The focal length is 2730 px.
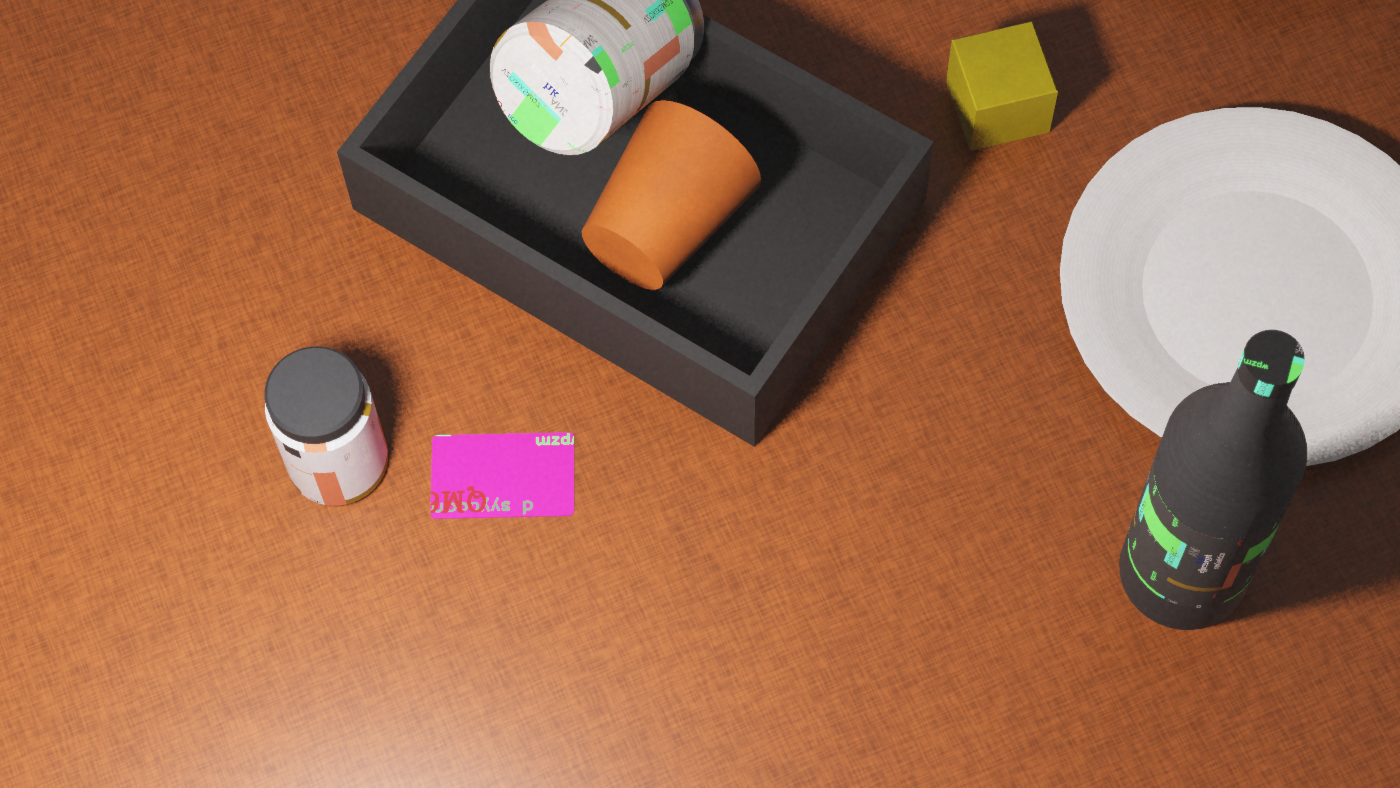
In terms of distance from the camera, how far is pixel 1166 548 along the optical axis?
59.39 inches

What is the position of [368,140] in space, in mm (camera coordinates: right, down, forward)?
(-201, -154, 1661)

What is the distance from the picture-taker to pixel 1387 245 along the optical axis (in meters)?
1.690

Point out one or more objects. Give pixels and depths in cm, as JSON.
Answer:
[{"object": "cup", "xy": [668, 194], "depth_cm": 163.4}, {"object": "jar", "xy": [325, 425], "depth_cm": 154.4}]

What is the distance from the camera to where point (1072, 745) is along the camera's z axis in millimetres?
1574

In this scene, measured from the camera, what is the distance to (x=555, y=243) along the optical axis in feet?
5.598

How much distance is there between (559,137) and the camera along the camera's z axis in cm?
162.4

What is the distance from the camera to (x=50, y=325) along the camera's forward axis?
1.691 meters

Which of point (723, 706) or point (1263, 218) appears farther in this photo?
point (1263, 218)

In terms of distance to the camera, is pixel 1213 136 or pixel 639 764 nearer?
pixel 639 764

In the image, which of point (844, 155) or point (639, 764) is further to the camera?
point (844, 155)

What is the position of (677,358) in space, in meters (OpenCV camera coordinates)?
(-0.013, -0.021, 1.605)

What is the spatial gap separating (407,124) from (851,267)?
0.296m

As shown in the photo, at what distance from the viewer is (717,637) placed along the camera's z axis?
1.603 metres

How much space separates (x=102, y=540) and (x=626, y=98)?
16.10 inches

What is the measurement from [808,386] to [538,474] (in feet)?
0.568

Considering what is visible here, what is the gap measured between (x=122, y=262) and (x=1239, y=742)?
741mm

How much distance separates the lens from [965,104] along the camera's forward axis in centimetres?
171.1
